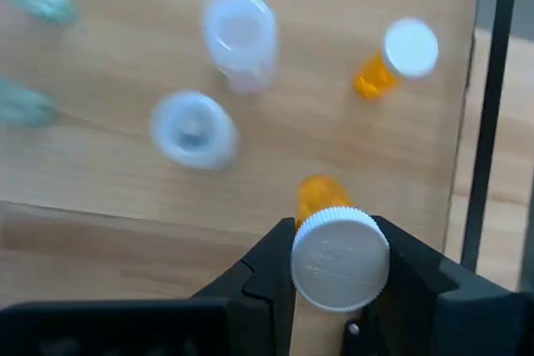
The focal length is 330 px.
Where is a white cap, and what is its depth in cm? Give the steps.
Position in the image: (340, 245)
Opposite edges: (340, 207), (340, 312)
Size in the image = 312 - 207 = 105 px
Physical size ~ 2.7 cm
Depth = focal length * physical size / size in the image = 330 * 2.7 / 105 = 8.5 cm
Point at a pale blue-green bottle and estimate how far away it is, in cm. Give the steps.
Position in the image: (8, 104)
Opposite edges: (11, 124), (15, 83)
Size in the image = sqrt((15 - 11)**2 + (124 - 83)**2) = 41 px
Physical size ~ 2.2 cm
Depth = focal length * physical size / size in the image = 330 * 2.2 / 41 = 17.7 cm
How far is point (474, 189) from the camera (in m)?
0.186
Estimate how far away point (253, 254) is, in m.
0.078
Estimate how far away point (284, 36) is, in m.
0.206
